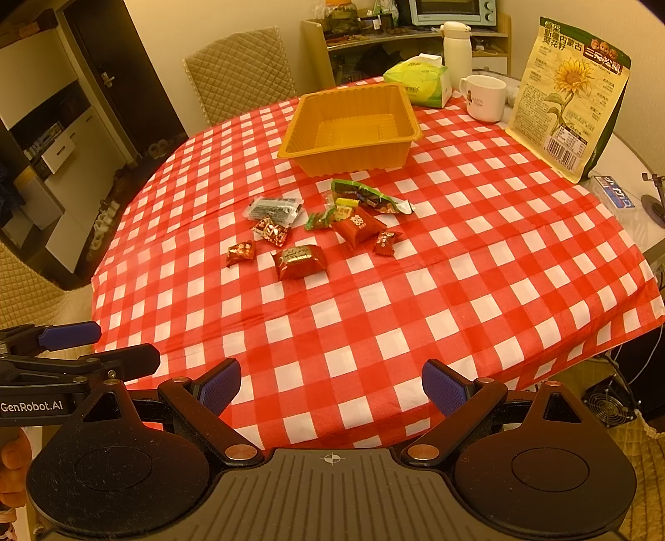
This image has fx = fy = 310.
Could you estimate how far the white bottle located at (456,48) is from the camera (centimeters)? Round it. roughly 51 centimeters
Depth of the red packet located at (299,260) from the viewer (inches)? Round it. roughly 14 inches
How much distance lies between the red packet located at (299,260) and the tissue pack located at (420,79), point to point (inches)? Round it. roughly 20 inches
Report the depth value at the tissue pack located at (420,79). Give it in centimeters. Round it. roughly 53 centimeters
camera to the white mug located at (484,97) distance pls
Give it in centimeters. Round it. roughly 46 centimeters
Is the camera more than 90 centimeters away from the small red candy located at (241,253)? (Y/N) N
